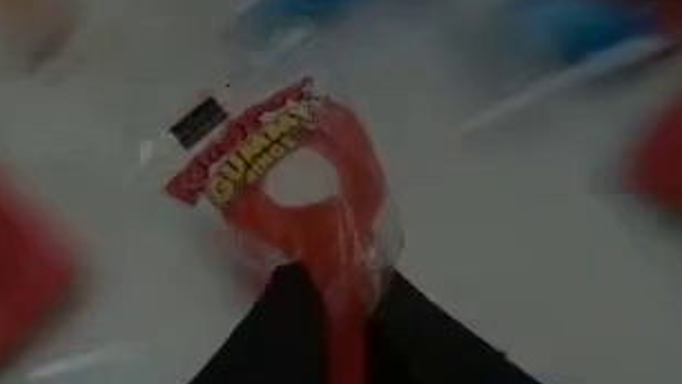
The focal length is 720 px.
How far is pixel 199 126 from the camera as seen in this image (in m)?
0.193

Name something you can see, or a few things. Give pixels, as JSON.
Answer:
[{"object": "clear-wrapped red gummy candy", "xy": [293, 190]}]

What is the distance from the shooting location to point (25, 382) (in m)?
0.168

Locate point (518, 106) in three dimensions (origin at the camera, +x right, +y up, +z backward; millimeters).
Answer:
(49, 24, -207)

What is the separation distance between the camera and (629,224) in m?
0.200

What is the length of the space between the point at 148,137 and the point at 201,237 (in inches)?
1.24

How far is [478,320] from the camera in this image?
0.187m

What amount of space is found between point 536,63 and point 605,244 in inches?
2.00

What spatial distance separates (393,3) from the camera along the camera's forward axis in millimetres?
212

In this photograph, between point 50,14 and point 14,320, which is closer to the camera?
point 14,320

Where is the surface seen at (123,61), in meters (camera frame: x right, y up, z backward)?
(-0.061, 0.036, -0.196)

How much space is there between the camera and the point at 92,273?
17.8cm

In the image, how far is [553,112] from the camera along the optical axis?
0.207 metres

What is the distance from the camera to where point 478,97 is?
0.677 ft

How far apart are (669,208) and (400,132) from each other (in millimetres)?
73

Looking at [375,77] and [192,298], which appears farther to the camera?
[375,77]

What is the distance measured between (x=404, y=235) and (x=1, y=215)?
10.1 cm

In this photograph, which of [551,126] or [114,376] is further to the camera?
[551,126]
